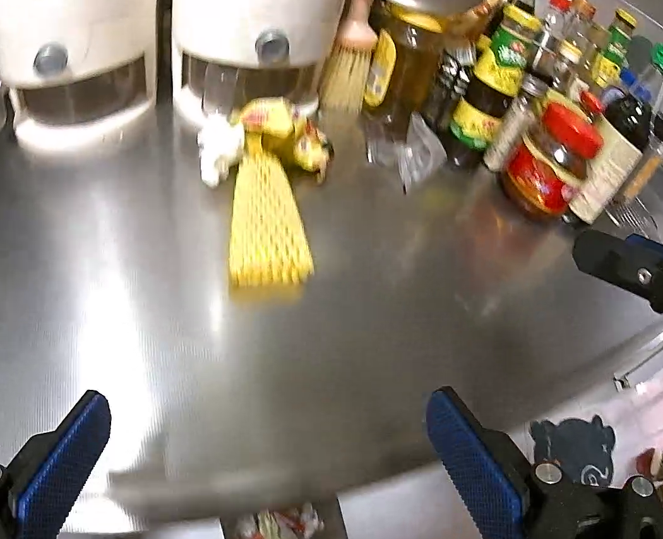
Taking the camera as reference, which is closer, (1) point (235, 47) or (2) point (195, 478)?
(2) point (195, 478)

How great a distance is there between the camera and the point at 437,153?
1.102 ft

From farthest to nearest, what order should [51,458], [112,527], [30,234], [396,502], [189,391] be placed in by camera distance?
1. [396,502]
2. [30,234]
3. [189,391]
4. [112,527]
5. [51,458]

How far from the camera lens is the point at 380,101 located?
385 mm

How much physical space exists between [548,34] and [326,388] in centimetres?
47.5

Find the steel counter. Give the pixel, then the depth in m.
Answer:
(119, 319), 0.198 m

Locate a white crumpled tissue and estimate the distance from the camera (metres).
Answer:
(220, 145), 0.261 metres

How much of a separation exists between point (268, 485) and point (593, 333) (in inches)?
12.12

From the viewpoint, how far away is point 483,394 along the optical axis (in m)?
0.231

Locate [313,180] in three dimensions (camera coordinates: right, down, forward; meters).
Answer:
(-0.014, -0.073, 0.316)

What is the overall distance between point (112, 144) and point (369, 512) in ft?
3.158

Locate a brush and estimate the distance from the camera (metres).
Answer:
(350, 60), 0.361 metres

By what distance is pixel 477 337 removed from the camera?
0.846 feet

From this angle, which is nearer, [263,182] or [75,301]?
[75,301]

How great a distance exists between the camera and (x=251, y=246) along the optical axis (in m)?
0.229

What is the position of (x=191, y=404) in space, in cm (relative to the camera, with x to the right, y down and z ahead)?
(-7.1, 7.0, 18.1)

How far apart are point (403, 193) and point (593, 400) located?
24.3 centimetres

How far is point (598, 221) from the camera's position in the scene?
0.419 metres

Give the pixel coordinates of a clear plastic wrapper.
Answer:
(403, 155)

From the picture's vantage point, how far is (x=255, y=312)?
0.742ft

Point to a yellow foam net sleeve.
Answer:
(269, 221)

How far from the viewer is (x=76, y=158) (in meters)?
0.269

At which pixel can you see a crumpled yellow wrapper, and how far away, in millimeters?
(286, 129), 255 millimeters
